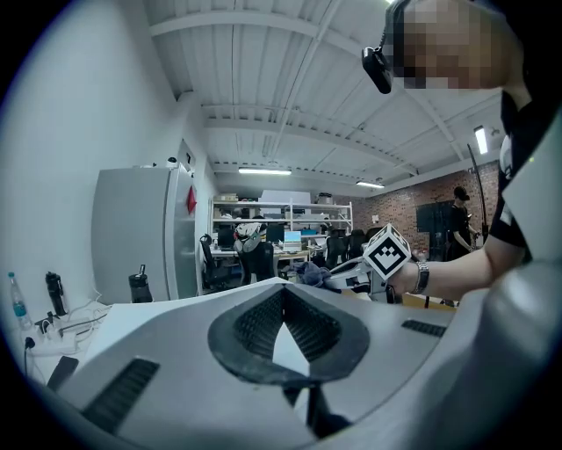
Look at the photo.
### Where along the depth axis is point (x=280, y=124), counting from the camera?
1911mm

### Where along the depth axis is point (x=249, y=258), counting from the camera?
1488mm

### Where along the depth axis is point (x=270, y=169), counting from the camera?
2773mm

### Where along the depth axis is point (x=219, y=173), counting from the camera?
3406mm

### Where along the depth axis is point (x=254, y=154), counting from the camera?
2829mm

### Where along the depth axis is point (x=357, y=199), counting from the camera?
4942mm

